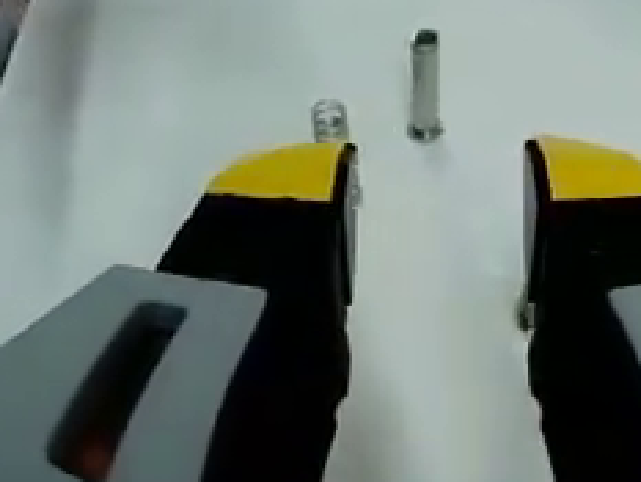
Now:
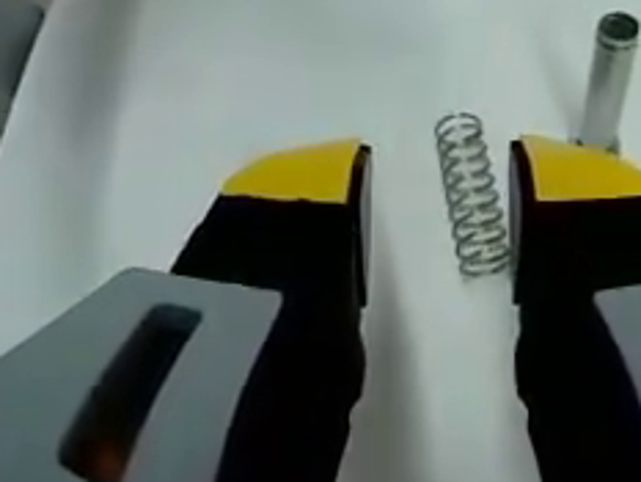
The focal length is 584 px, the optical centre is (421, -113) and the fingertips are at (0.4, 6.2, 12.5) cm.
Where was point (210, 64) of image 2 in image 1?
[153, 78]
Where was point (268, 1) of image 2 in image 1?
[198, 29]
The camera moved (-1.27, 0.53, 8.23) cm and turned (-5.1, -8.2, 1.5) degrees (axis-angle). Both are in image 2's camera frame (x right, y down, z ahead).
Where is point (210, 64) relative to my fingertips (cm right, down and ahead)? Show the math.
Same point in image 1: (153, 78)
Lens distortion: too large to triangulate
Depth ≈ 21.8 cm
Right of the camera ≈ -8.5 cm
Down from the camera ≈ 7.2 cm
From the fingertips = (right, down, depth) - fingertips = (-8.5, 7.2, 21.8) - (0.4, 6.2, 12.5) = (-8.9, 1.0, 9.3) cm
Would the fingertips close on that exact spot? no
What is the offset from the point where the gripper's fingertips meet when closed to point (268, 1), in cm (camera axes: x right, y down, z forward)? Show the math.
Same point in image 1: (198, 29)
Lens distortion: too large to triangulate
Depth ≈ 25.1 cm
Right of the camera ≈ -6.8 cm
Down from the camera ≈ 5.1 cm
From the fingertips = (right, down, depth) - fingertips = (-6.8, 5.1, 25.1) - (0.4, 6.2, 12.5) = (-7.2, -1.1, 12.6) cm
Would the fingertips close on that exact spot? no
